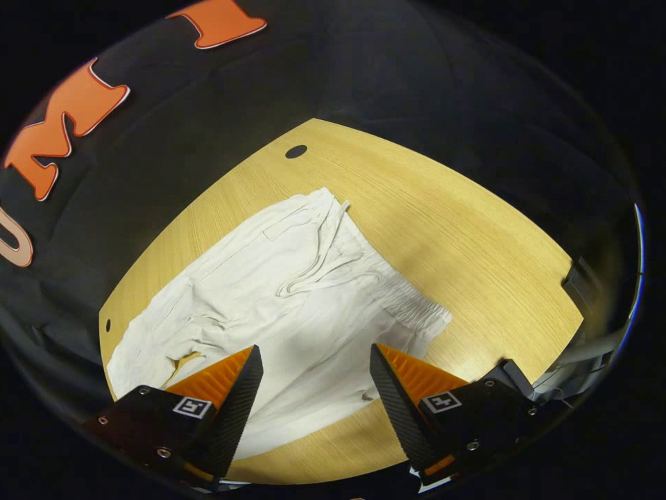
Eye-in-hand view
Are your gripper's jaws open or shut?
Your gripper's jaws are open.

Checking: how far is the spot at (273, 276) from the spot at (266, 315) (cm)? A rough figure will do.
6 cm

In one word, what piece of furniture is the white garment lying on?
Table

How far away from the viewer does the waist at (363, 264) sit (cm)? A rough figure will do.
24 cm

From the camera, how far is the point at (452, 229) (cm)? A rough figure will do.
24 cm

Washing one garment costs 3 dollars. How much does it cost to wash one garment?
It costs 3 dollars to wash one garment.

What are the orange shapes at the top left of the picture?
Large orange letters

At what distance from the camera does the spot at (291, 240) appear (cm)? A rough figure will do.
30 cm

